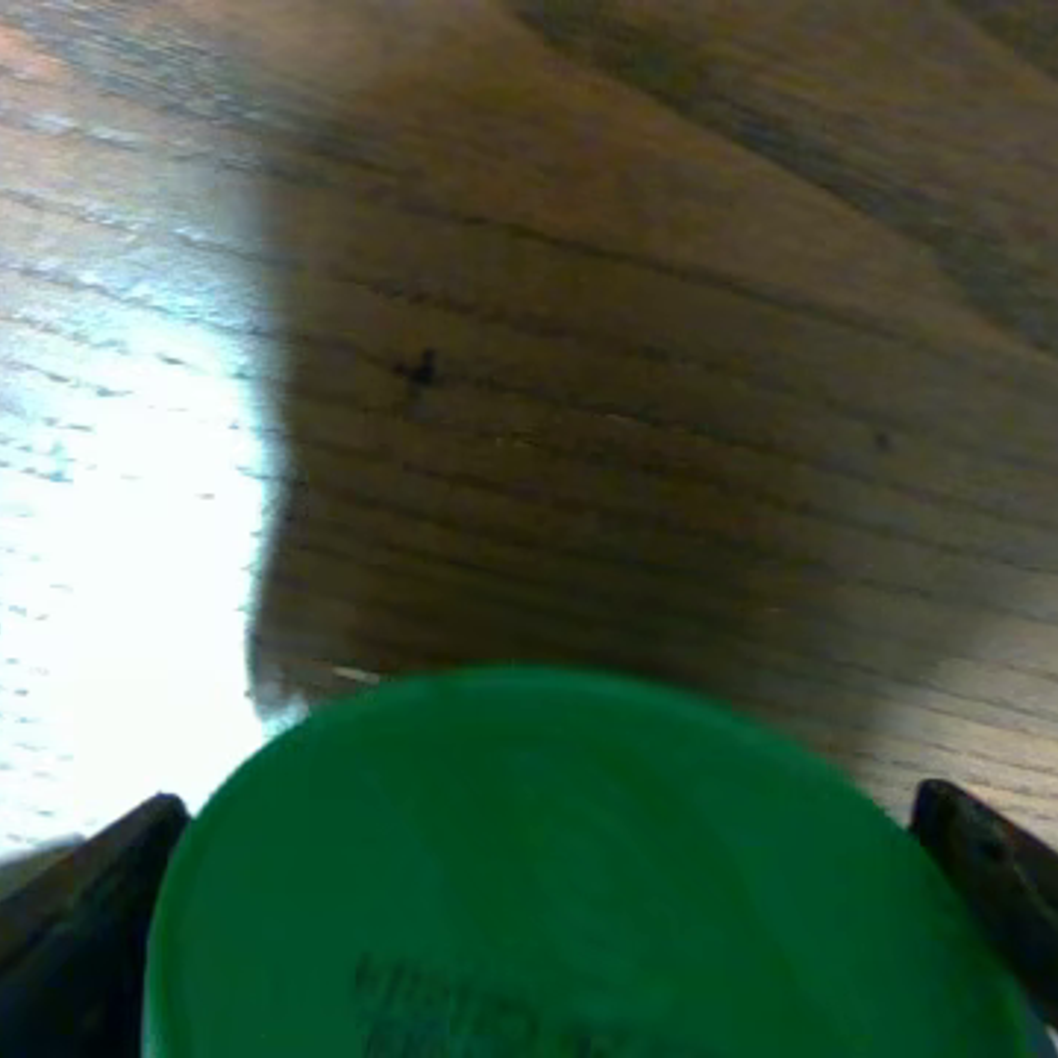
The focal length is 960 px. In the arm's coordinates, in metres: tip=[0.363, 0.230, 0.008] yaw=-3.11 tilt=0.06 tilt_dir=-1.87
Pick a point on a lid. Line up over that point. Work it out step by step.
Lid: at (527, 865)
Going straight down, the gripper lands at: (530, 764)
Offset right in the image ≈ 0.000 m
Offset up in the image ≈ 0.016 m, ignoring height (the point only appears below the landing spot because of the viewpoint)
Image right, in the arm's axes = (cos(yaw), sin(yaw)) = (cos(-3.11), sin(-3.11)) = (-1.000, -0.032)
Image up, in the arm's axes = (-sin(yaw), cos(yaw)) = (0.032, -1.000)
Move = offset right * image right + offset up * image up = 0.000 * (-1.000, -0.032) + 0.016 * (0.032, -1.000) = (0.001, -0.016) m
Target = tip + move = (0.363, 0.230) + (0.001, -0.016) = (0.364, 0.214) m
Length of the move = sqrt(0.001^2 + (-0.016)^2) = 0.016 m
Already lined up (within 0.02 m)? 0.016 < 0.02, so yes
